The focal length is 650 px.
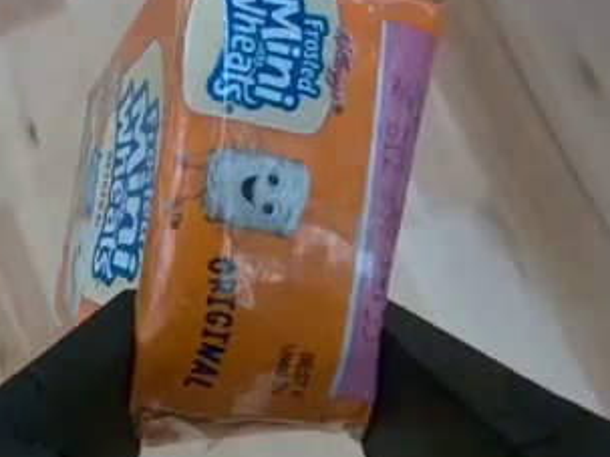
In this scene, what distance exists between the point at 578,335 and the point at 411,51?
0.209m

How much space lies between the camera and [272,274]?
86 millimetres

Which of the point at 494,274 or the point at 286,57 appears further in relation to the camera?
the point at 494,274

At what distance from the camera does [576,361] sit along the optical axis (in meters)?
0.271

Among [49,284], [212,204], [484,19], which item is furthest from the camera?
[484,19]

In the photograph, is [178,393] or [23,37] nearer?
[178,393]

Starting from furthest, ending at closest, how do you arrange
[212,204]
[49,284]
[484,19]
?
[484,19]
[49,284]
[212,204]

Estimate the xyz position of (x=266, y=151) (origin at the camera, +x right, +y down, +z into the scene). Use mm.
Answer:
(-5, -10, 86)

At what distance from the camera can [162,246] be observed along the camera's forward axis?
0.084 metres

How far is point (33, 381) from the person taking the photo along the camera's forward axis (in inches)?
2.68

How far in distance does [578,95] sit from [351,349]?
0.765ft

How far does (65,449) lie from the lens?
6.0 cm

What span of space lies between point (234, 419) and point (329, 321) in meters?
0.019

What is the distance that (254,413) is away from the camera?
90 mm

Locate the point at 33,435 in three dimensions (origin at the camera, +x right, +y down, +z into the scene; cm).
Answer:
(-2.5, 1.9, 5.8)

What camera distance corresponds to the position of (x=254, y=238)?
0.280 feet

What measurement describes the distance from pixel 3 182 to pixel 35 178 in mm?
14

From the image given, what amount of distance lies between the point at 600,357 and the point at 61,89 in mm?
240

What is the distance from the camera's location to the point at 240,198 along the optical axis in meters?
0.085

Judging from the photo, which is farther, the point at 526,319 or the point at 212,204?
the point at 526,319

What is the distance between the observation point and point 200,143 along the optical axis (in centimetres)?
8.4

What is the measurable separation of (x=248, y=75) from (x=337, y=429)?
5.1 centimetres

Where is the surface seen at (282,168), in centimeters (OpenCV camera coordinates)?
(-0.3, -0.8, 8.7)
